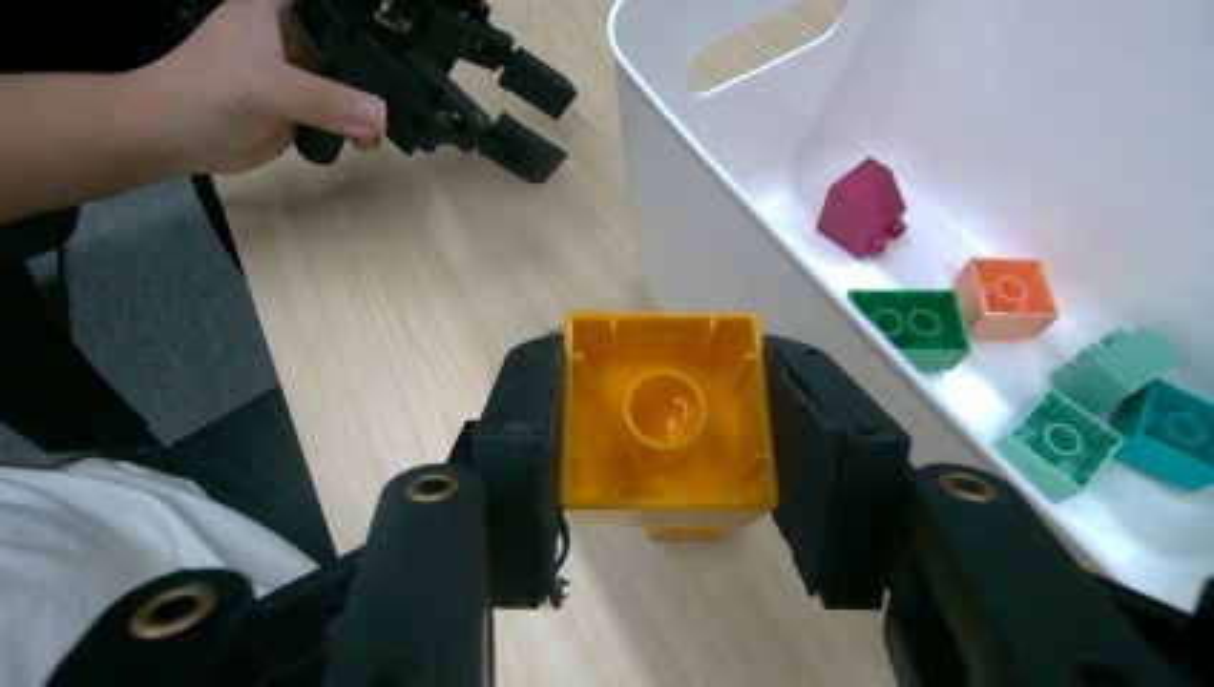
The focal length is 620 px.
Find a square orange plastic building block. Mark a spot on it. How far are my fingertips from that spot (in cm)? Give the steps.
Where the fingertips would meet: at (655, 379), depth: about 11.2 cm
Square orange plastic building block: at (1006, 296), depth: about 28.6 cm
Ahead = object depth - fingertip depth = 28.6 - 11.2 = 17.4 cm
Right of the fingertips: about 17.6 cm
Down from the fingertips: about -2.8 cm
Straight-line distance = sqrt(ahead^2 + right^2 + down^2) = sqrt(17.4^2 + 17.6^2 + (-2.8)^2) = 24.9 cm
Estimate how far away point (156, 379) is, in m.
1.038
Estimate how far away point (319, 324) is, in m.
0.333
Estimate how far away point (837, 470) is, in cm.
7.4
